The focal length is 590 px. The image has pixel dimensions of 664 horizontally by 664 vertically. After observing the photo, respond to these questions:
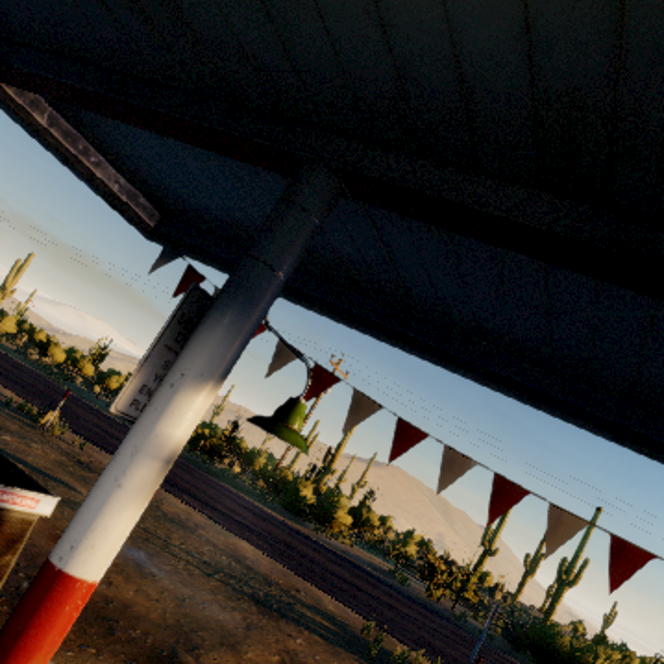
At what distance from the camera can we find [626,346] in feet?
12.2

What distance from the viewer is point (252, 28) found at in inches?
124

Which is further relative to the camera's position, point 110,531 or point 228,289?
point 228,289

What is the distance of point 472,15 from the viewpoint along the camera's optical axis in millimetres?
2269

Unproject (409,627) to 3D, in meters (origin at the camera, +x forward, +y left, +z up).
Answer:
(13.70, -1.94, -7.35)

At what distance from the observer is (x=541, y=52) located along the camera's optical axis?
2.22m

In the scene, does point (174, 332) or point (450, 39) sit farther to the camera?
point (174, 332)

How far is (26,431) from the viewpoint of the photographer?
14407mm

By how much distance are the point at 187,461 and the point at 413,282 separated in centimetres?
2488

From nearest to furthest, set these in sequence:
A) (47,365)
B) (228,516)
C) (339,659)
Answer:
(339,659) < (228,516) < (47,365)

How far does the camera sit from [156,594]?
7.93 metres

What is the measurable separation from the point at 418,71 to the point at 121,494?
245 cm

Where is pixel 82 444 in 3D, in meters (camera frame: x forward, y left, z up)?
(15.43, 6.17, -2.96)

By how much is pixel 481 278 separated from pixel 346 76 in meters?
1.65

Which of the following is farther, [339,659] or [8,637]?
[339,659]

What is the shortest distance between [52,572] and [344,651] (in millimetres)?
7799

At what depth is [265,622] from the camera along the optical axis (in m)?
8.85

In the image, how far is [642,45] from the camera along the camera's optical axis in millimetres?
1946

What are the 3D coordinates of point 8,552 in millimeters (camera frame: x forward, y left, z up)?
(3428, 1799, -1265)

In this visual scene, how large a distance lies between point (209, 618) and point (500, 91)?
7.71 m

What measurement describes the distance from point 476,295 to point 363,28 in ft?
7.15

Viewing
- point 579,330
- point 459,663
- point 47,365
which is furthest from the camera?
point 47,365

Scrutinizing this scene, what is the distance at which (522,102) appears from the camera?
2.48 m
